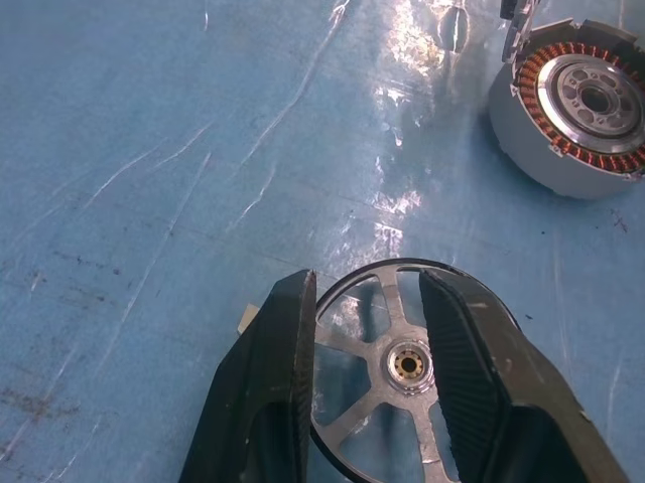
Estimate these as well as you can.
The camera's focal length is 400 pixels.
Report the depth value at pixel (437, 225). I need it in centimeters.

19.0 cm

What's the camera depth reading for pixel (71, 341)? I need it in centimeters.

15.4 cm

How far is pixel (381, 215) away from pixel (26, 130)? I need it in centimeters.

17.2 cm

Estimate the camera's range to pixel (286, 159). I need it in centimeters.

19.6 cm

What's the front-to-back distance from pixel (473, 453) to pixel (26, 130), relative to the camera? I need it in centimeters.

11.4 cm

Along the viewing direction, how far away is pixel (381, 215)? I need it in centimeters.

18.9 cm

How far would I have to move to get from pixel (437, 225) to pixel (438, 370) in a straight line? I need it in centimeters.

11.4 cm

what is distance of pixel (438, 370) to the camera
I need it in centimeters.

8.6 cm

